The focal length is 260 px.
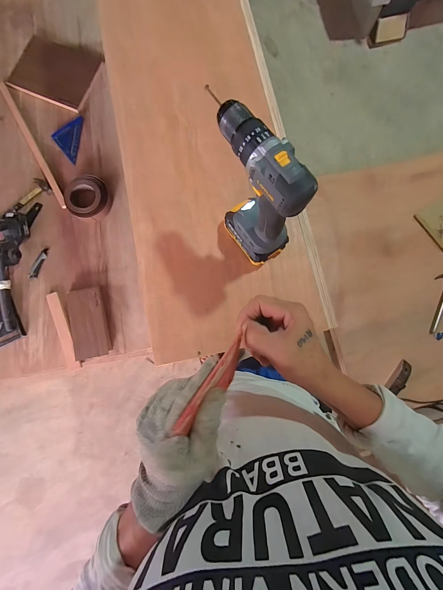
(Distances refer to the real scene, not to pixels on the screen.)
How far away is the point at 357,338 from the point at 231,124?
3.855 ft

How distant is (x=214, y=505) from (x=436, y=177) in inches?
65.97

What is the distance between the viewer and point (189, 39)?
23.12 inches

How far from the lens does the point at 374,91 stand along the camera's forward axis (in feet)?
4.822

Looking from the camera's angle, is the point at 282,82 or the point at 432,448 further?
the point at 282,82

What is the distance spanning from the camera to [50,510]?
1.237 meters

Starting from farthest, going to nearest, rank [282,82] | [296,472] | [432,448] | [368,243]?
[282,82]
[368,243]
[432,448]
[296,472]

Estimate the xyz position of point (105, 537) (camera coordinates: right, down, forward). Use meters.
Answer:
(-0.122, 0.255, 0.276)

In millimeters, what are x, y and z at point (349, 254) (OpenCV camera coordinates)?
(633, -199, 1298)

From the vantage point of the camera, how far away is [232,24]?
0.592 metres

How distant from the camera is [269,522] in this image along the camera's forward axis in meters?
0.199

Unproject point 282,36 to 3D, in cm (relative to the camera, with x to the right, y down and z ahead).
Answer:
(35.2, -148.8, 151.0)

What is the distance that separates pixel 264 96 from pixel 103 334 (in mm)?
1012

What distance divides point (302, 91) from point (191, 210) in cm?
143.2

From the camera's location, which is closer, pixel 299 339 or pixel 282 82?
pixel 299 339

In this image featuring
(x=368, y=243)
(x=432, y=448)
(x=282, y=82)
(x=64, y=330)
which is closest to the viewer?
(x=432, y=448)

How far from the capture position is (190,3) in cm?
60.7

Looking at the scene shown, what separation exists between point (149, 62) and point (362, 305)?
4.041 feet

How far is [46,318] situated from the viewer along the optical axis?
1150 mm

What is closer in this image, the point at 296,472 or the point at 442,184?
the point at 296,472

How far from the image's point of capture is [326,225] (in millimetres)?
1300

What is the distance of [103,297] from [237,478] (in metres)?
1.091

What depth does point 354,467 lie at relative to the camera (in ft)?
0.842
